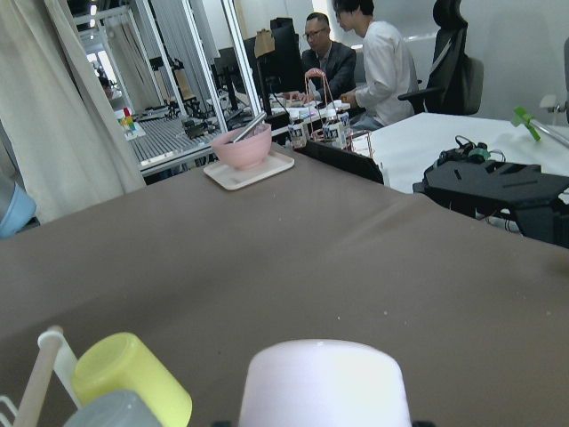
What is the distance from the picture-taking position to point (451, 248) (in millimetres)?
616

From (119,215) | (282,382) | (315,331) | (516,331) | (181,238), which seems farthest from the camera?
(119,215)

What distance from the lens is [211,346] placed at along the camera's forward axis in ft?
1.814

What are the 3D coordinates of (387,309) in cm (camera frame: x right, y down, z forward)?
(13.1, 12.5, 53.0)

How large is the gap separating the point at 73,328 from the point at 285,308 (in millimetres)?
365

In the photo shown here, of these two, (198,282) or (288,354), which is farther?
(198,282)

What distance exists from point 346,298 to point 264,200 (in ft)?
1.523

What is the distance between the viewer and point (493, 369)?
41.0cm

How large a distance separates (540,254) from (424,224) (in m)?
0.188

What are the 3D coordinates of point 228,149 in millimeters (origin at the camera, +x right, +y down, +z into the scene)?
(-164, -183, 1189)

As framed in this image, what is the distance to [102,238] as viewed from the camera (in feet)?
3.352

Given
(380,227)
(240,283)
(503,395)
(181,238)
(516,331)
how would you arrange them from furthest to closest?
(181,238)
(380,227)
(240,283)
(516,331)
(503,395)

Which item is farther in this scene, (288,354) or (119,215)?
(119,215)

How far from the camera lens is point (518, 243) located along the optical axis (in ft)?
1.918

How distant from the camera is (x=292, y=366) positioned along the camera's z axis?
0.125 meters

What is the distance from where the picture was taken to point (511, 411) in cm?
36.8

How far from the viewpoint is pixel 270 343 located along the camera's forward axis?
0.530m

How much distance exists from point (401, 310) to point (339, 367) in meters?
0.426

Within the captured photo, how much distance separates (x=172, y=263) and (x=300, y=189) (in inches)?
14.18

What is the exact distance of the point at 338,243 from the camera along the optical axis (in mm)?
710

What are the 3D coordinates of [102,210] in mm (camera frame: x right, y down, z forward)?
(-559, -5, 1256)

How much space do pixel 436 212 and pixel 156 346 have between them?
51.5 cm

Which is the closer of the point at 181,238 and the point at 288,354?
the point at 288,354
